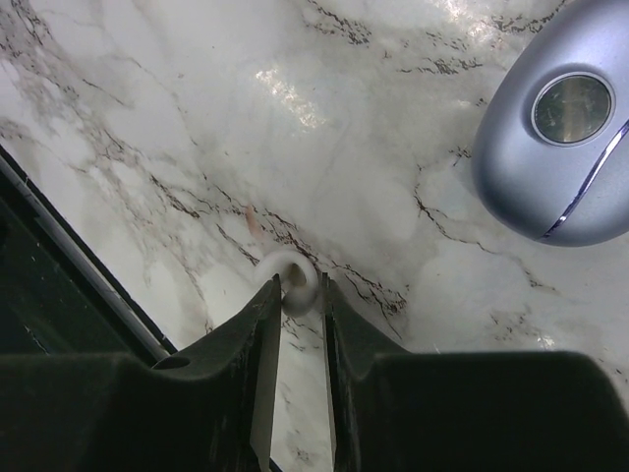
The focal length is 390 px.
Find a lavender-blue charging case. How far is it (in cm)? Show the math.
Pixel: (565, 129)
Opposite edges: (550, 21), (550, 243)
Apparent size = 243 − 21 = 222 px
True size ≈ 5.4 cm
Depth = focal length × true size / apparent size = 390 × 5.4 / 222 = 9.5 cm
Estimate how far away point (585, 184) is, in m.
0.09
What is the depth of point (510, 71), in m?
0.10
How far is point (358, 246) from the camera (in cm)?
14.7
